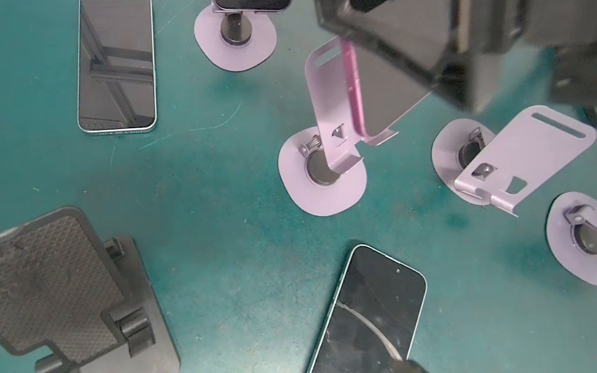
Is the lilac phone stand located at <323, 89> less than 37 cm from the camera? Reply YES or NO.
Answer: YES
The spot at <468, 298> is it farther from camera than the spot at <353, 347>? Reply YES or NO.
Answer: YES
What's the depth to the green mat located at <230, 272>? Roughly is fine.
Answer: about 27 cm
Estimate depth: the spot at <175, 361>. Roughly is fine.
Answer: about 23 cm
